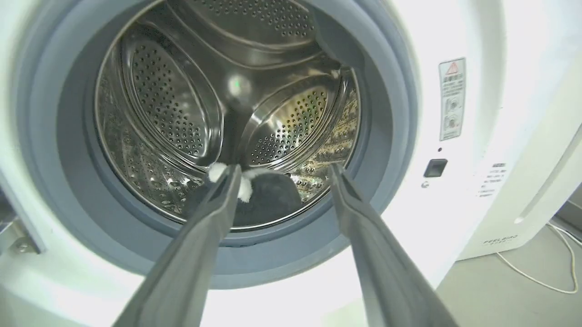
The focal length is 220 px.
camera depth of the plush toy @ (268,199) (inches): 15.1
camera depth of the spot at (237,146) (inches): 23.3
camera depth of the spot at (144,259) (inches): 9.1
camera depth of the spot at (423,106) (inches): 8.0
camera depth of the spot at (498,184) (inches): 9.9
